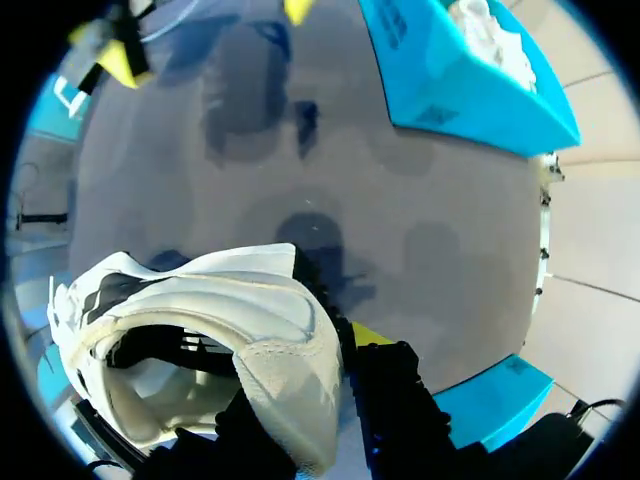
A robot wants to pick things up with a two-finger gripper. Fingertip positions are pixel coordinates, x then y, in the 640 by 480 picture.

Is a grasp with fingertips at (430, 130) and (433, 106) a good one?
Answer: Yes

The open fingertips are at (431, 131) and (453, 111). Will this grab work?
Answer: No

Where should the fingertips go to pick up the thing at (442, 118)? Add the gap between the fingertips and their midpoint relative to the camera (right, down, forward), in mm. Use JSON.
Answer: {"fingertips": [[434, 101], [452, 141]], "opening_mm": 58, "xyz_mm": [130, -148, 192]}

